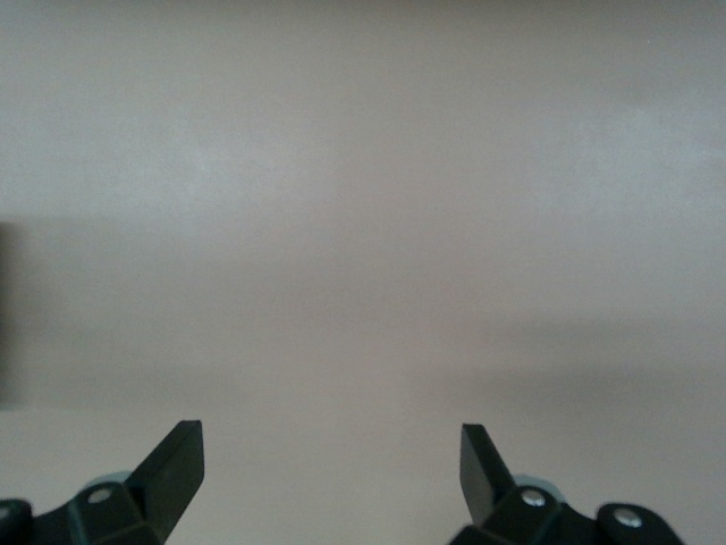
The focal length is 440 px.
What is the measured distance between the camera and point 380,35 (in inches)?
20.41

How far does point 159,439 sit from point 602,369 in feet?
1.92

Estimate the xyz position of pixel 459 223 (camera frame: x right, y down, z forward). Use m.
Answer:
(0.115, -0.063, 0.538)

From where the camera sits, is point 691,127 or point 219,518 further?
point 219,518

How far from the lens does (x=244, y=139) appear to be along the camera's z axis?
1.762 feet

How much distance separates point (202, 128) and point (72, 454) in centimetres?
47.1

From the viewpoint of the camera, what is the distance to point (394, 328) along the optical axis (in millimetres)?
554

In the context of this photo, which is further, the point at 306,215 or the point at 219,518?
the point at 219,518

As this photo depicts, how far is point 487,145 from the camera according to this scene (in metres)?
0.53

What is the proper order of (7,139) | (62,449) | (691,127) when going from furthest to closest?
(62,449) → (7,139) → (691,127)

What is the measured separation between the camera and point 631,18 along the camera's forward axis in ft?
1.66

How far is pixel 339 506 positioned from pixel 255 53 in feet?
1.93

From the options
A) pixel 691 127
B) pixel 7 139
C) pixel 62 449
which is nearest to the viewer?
pixel 691 127

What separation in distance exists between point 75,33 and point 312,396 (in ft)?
1.76

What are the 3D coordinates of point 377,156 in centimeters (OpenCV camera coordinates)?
(1.4, -14.3, 53.3)

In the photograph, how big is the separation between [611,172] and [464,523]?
0.49m

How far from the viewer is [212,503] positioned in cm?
58.9

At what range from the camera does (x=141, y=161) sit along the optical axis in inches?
21.46

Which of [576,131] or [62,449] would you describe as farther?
[62,449]

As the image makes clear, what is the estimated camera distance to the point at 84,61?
0.54 meters

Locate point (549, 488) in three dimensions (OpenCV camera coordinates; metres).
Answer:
(0.239, 0.279, 0.566)

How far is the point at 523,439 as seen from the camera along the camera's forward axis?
1.846 feet

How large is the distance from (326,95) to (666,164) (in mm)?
416
